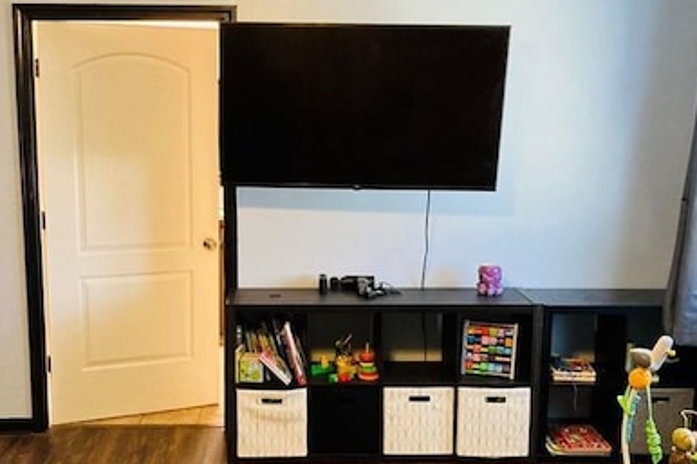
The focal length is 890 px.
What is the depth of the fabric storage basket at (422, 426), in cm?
398.2
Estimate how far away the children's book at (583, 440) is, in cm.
405.1
